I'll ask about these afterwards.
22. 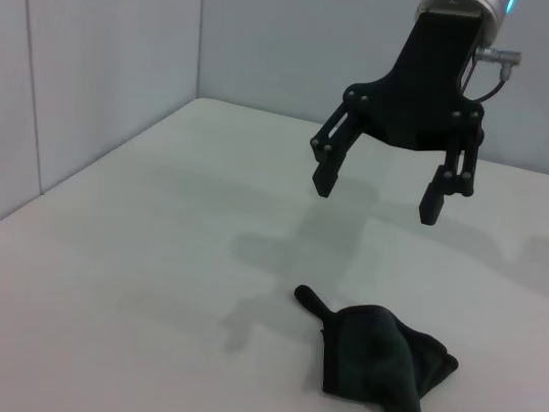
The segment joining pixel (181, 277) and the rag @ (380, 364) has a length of 19.7 centimeters.
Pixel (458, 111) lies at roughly 41.7 centimeters from the camera.
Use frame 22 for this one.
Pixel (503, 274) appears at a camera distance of 64.0 centimeters.
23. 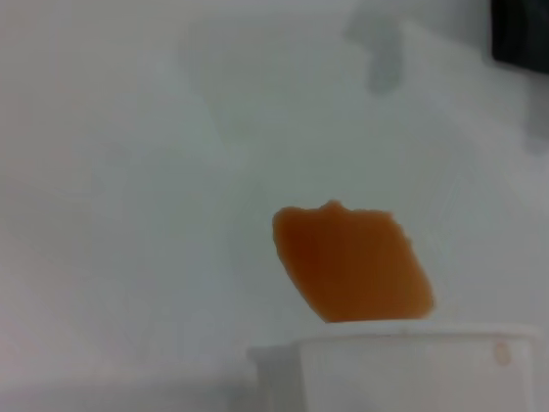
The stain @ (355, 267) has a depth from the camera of 23.5 centimeters.
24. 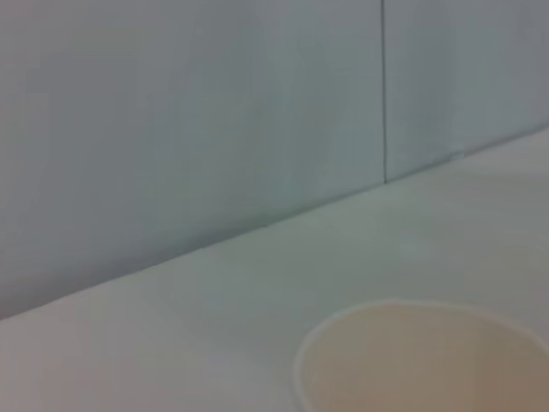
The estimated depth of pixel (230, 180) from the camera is 51.2 centimeters.
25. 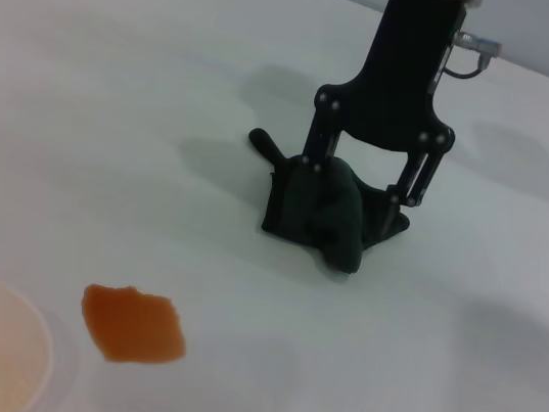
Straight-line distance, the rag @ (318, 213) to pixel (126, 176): 13.6 centimeters.
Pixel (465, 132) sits 63.5 centimeters from the camera.
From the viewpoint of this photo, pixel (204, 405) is 31.0 centimeters away.
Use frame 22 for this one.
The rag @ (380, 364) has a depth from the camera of 46.7 centimeters.
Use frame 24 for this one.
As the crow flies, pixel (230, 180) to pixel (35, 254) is 16.5 centimeters.
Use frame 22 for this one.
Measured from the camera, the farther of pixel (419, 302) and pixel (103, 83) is pixel (103, 83).
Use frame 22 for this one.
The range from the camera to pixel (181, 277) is 56.3 centimeters.
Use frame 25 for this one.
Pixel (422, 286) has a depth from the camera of 42.8 centimeters.
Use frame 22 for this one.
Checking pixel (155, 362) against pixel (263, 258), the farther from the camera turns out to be pixel (263, 258).
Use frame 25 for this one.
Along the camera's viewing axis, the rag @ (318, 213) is 43.2 centimeters out.
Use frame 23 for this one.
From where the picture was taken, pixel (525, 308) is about 23.5 centimeters away.
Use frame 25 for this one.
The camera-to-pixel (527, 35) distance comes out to 81.6 centimeters.
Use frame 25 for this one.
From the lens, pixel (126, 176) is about 43.4 centimeters away.
